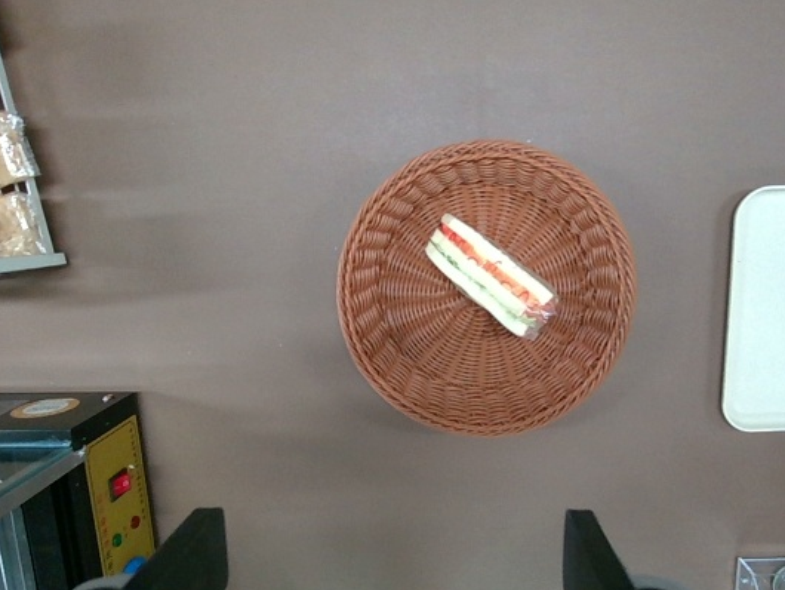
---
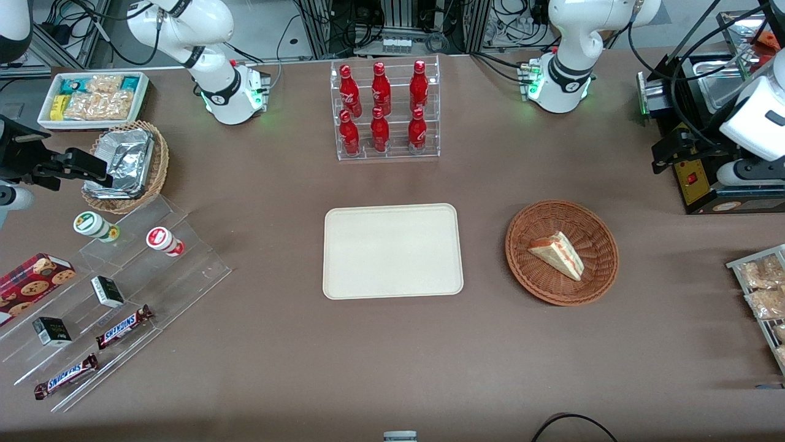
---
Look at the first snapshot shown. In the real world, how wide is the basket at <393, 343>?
Approximately 29.2 centimeters

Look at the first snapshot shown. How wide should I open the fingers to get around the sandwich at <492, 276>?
Approximately 4.9 centimeters

